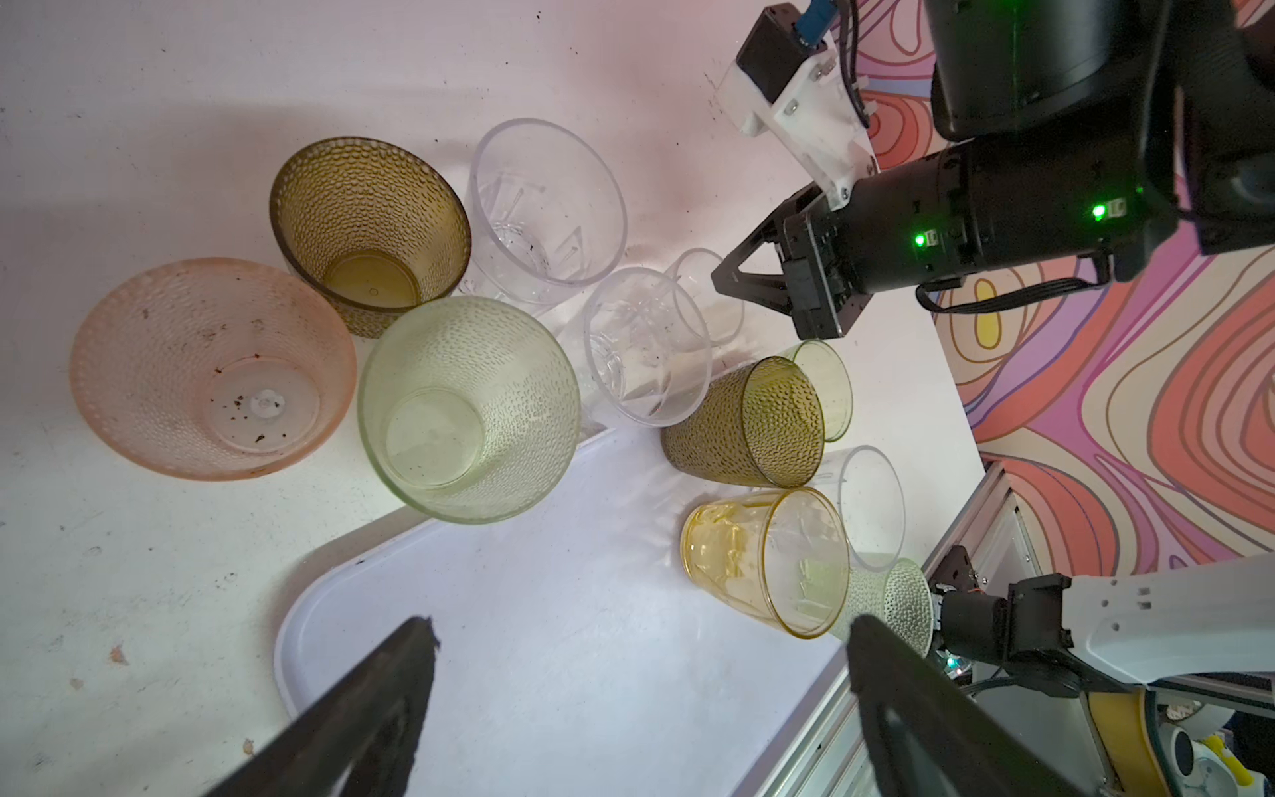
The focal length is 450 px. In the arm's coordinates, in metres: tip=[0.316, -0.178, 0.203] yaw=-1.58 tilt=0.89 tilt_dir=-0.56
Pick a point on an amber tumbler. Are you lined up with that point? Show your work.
Amber tumbler: at (750, 441)
Spot straight below the gripper: (452, 568)
Gap right in the image ≈ 0.143 m
Gap up in the image ≈ 0.065 m
Image right, in the arm's axes = (cos(yaw), sin(yaw)) = (cos(-1.58), sin(-1.58)) = (-0.009, -1.000)
Image up, in the arm's axes = (-sin(yaw), cos(yaw)) = (1.000, -0.009)
Move = gap right · image right + gap up · image up = 0.143 · (-0.009, -1.000) + 0.065 · (1.000, -0.009) = (0.064, -0.144) m
Goal = tip + move = (0.316, -0.178) + (0.064, -0.144) = (0.380, -0.322) m
Distance to move = √(0.064² + (-0.144)²) = 0.158 m
Lined up (within 0.02 m)? 0.158 ≥ 0.02, so no
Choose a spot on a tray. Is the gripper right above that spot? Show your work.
Tray: at (639, 695)
Spot straight below the gripper: (452, 568)
Gap right in the image ≈ 0.125 m
Gap up in the image ≈ -0.082 m
Image right, in the arm's axes = (cos(yaw), sin(yaw)) = (cos(-1.58), sin(-1.58)) = (-0.009, -1.000)
Image up, in the arm's axes = (-sin(yaw), cos(yaw)) = (1.000, -0.009)
Move = gap right · image right + gap up · image up = 0.125 · (-0.009, -1.000) + (-0.082) · (1.000, -0.009) = (-0.083, -0.124) m
Goal = tip + move = (0.316, -0.178) + (-0.083, -0.124) = (0.233, -0.302) m
Distance to move = √((-0.083)² + (-0.124)²) = 0.149 m
Lined up (within 0.02 m)? 0.149 ≥ 0.02, so no
